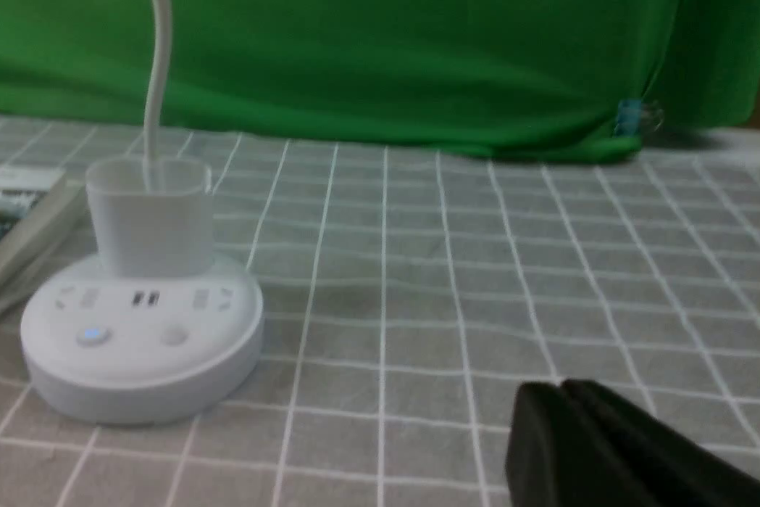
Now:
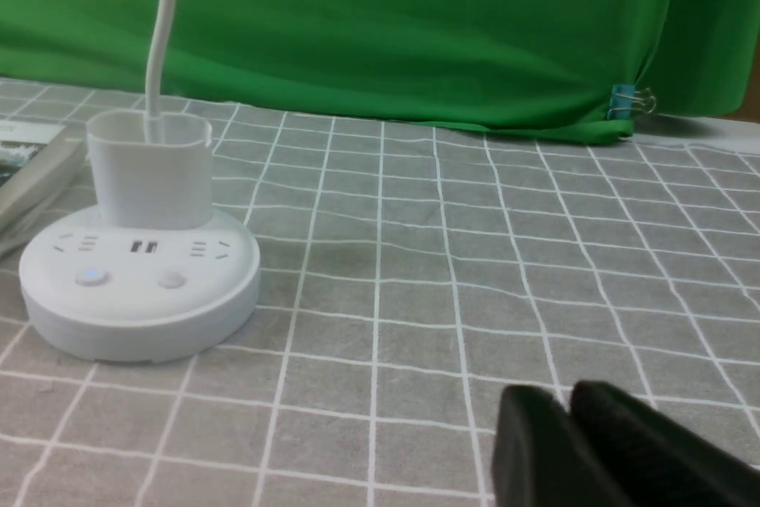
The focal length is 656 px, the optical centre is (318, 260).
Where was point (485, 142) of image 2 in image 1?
[490, 165]
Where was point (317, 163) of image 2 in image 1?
[320, 196]
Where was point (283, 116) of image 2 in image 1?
[285, 146]
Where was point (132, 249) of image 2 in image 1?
[134, 302]
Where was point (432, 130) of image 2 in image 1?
[436, 155]
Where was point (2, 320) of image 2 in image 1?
[4, 383]
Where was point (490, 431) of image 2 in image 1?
[501, 488]
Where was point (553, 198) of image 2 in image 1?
[560, 224]
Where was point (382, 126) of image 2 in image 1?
[385, 153]
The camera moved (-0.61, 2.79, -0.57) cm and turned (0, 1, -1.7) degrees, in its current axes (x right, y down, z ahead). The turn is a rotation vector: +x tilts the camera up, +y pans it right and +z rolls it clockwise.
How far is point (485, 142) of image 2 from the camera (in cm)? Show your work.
In image 1: (490, 165)
Lens distortion: small
Corrected for the turn = (490, 165) rotated by (0, -1, 1.7) degrees = (481, 170)
Shift in y = 170 − 142 = 28 px
Pixels from centre = 170 − 260 = -90 px
Depth = (focal length × move down − pixels from centre × move ahead) ÷ shift = (656 × 2.79 − (-90) × (-0.57)) ÷ 28 = (1830.24 − 51.3) ÷ 28 = 1778.94 ÷ 28 = 63.5 cm
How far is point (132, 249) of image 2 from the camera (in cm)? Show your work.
In image 1: (134, 302)
Lens distortion: small
Corrected for the turn = (134, 302) rotated by (0, -1, 1.7) degrees = (120, 297)
Shift in y = 297 − 249 = 48 px
Pixels from centre = 297 − 260 = 37 px
Depth = (focal length × move down − pixels from centre × move ahead) ÷ shift = (656 × 2.79 − 37 × (-0.57)) ÷ 48 = (1830.24 − (-21.09)) ÷ 48 = 1851.33 ÷ 48 = 38.6 cm
